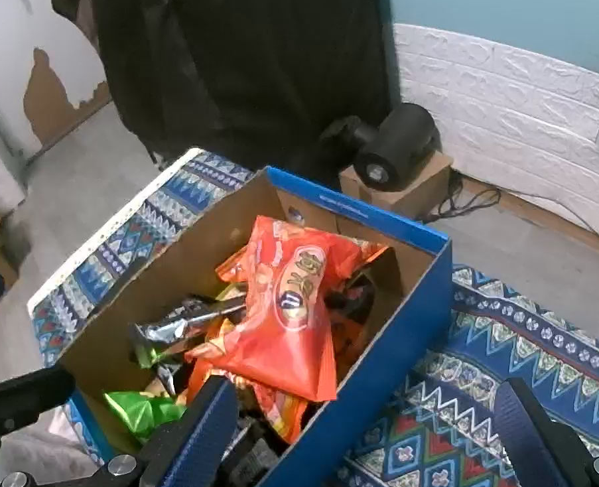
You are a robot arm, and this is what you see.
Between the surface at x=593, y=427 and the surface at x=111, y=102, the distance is 265.4 cm.
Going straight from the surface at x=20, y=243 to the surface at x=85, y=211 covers 37.3 cm.
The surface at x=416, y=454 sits 28.2 cm from the camera.
